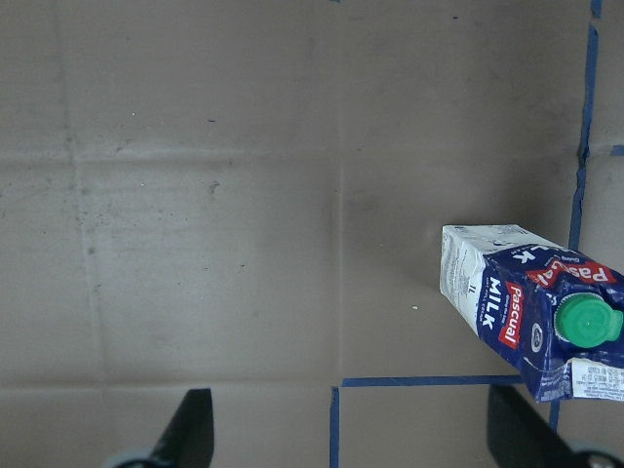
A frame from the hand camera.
how far is the green cap near (586, 322) off the gripper centerline, left or right? Give it in inches. Roughly is fine.

6 inches to the right

How far ahead of the fingertips is the green cap near (586, 322), measured along the gripper's pointing direction? Give it in inches. Roughly is fine.

4 inches

